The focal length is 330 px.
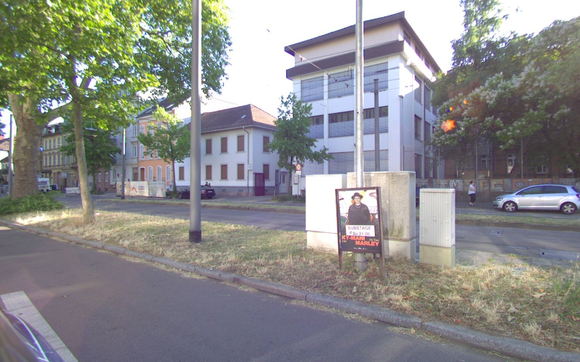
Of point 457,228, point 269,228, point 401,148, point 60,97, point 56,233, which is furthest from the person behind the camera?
point 401,148

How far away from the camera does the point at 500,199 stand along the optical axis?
18843 millimetres

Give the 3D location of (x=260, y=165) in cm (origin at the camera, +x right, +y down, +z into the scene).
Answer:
(-341, -183, 3806)

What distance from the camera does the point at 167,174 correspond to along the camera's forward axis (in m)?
46.8

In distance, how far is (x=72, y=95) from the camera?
32.3 ft

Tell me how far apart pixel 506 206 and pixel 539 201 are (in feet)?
5.02

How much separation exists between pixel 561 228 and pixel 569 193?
28.5ft

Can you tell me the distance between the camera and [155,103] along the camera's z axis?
11.4 m

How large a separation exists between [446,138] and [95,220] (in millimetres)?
22483

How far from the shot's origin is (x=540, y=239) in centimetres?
906

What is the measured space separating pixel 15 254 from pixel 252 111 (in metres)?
36.8

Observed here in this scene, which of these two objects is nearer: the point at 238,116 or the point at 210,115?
the point at 238,116

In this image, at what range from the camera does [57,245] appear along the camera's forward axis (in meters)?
7.94

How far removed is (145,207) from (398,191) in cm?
2270

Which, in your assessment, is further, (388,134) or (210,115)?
(210,115)

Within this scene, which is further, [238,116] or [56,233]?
[238,116]

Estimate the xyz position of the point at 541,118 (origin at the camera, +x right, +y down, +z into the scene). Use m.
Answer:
(15.69, -3.83, 20.19)

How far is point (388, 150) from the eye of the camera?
91.0 feet

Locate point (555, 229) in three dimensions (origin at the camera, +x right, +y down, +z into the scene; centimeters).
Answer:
(872, 154, 1067)

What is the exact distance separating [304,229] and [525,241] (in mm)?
6347

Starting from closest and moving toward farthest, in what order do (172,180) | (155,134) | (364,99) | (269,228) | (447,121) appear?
(364,99) → (269,228) → (447,121) → (155,134) → (172,180)

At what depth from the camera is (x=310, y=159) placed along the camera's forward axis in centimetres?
2718

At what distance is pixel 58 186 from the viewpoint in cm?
5866
